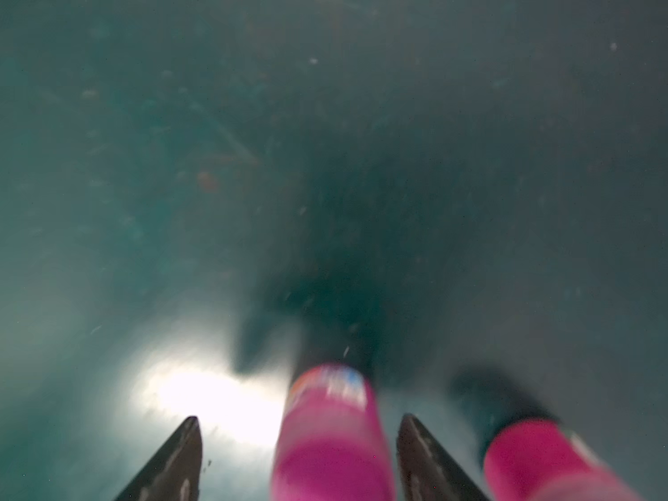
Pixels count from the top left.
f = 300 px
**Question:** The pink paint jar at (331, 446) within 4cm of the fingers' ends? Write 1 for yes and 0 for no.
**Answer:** 1

